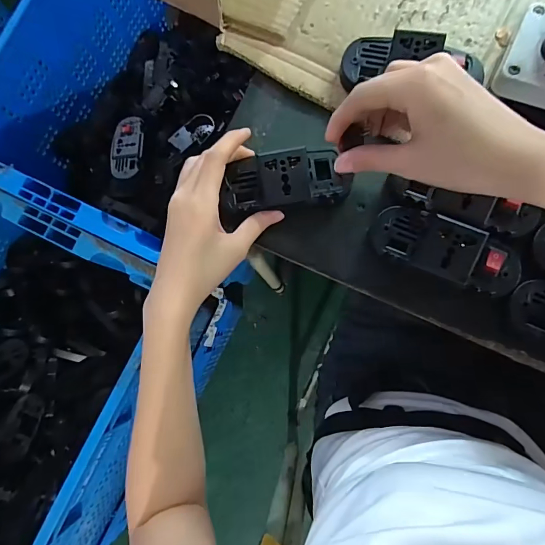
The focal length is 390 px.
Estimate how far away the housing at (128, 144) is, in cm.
58.2
